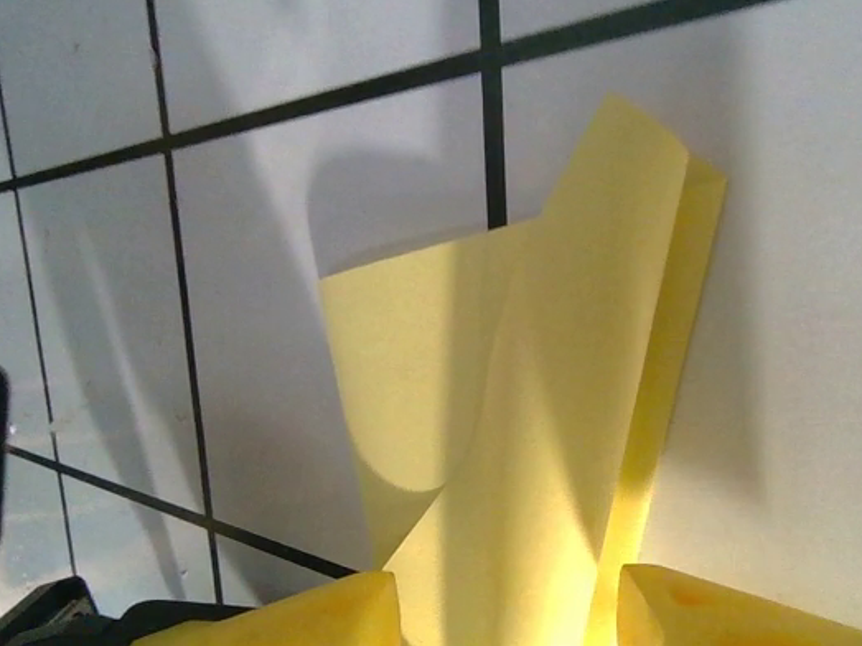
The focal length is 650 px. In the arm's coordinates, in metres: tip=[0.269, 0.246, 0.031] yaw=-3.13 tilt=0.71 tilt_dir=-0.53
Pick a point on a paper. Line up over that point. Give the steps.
Paper: pixel (508, 360)
Where the gripper would land: (532, 584)
Offset right in the image ≈ -0.004 m
Offset up in the image ≈ 0.034 m
Image right, in the arm's axes = (cos(yaw), sin(yaw)) = (cos(-3.13), sin(-3.13)) = (-1.000, -0.012)
Image up, in the arm's axes = (-sin(yaw), cos(yaw)) = (0.012, -1.000)
Move = offset right × image right + offset up × image up = -0.004 × (-1.000, -0.012) + 0.034 × (0.012, -1.000) = (0.004, -0.034) m
Target = tip + move = (0.269, 0.246) + (0.004, -0.034) = (0.273, 0.212) m
Distance to move = √(0.004² + (-0.034)²) = 0.034 m
Lined up before moving (within 0.02 m)? 0.034 ≥ 0.02, so no
